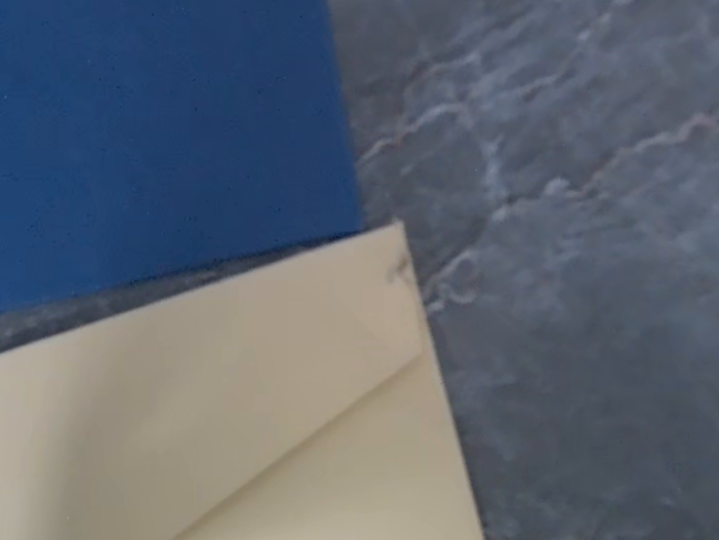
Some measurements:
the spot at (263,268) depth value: 10.3 centimetres.
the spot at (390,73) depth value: 10.0 centimetres.
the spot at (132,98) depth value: 10.5 centimetres.
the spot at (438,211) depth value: 10.0 centimetres.
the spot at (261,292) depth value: 10.3 centimetres.
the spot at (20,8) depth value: 10.6 centimetres.
